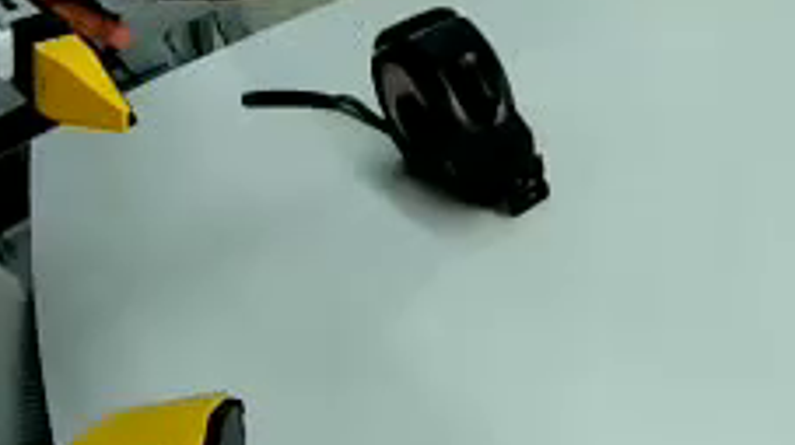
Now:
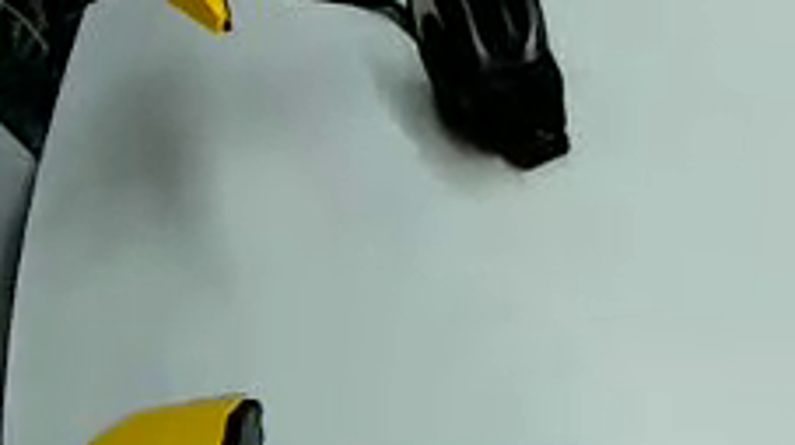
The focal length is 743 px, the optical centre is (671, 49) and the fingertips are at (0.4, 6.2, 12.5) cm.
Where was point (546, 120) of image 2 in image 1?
[524, 170]
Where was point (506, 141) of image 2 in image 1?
[492, 195]
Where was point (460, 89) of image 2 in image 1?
[443, 156]
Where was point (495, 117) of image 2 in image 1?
[478, 176]
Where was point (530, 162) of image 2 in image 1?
[515, 211]
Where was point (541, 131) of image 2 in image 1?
[521, 180]
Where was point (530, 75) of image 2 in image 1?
[503, 134]
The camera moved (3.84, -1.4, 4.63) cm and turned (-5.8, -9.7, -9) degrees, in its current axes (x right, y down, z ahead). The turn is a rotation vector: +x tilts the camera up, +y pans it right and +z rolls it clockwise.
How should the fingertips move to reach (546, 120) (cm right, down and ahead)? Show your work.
Same point in image 1: (524, 170)
Lens distortion: small
Corrected for the turn = (524, 170) rotated by (5.8, 9.7, 9) degrees = (641, 78)
Disparity in x = 641 − 546 = 95 px
Pixels from centre = 641 − 671 = -30 px
Depth = (focal length × move right − pixels from centre × move ahead) ÷ disparity = (743 × 3.84 − (-30) × 4.63) ÷ 95 = (2853.12 − (-138.9)) ÷ 95 = 2992.02 ÷ 95 = 31.5 cm
Right of the camera = (x − centre x) × depth ÷ focal length = (546 − 671) × 31.5 ÷ 743 = -5.3 cm
Down from the camera = (y − centre y) × depth ÷ focal length = (120 − 49) × 31.5 ÷ 743 = 3.0 cm
Offset = (right, down, depth) − fingertips = (-5.3, 3.0, 31.5) − (0.4, 6.2, 12.5) = (-5.7, -3.2, 19.0) cm
Is that point where the fingertips would close? no
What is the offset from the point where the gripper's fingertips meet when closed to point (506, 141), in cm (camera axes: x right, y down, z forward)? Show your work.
Same point in image 1: (492, 195)
Lens distortion: small
Corrected for the turn = (492, 195) rotated by (5.8, 9.7, 9) degrees = (608, 97)
Disparity in x = 608 − 506 = 102 px
Pixels from centre = 608 − 671 = -63 px
Depth = (focal length × move right − pixels from centre × move ahead) ÷ disparity = (743 × 3.84 − (-63) × 4.63) ÷ 102 = (2853.12 − (-291.69)) ÷ 102 = 3144.81 ÷ 102 = 30.8 cm
Right of the camera ≈ -7.0 cm
Down from the camera ≈ 3.9 cm
Offset = (right, down, depth) − fingertips = (-7.0, 3.9, 30.8) − (0.4, 6.2, 12.5) = (-7.4, -2.3, 18.3) cm
Is that point where the fingertips would close? no
